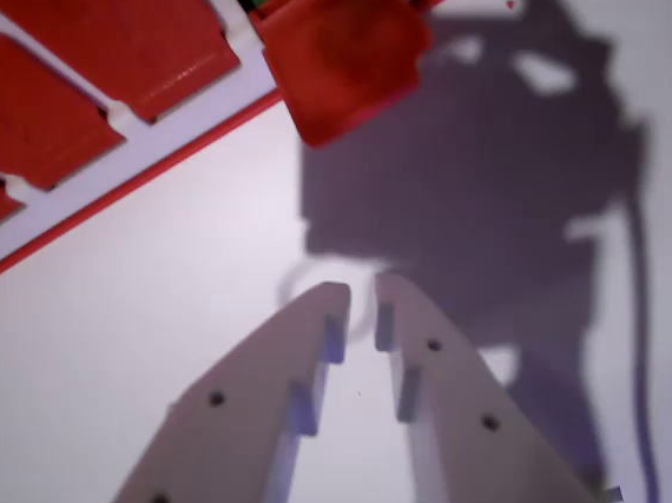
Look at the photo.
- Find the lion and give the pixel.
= lion not visible
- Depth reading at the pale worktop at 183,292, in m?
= 0.121
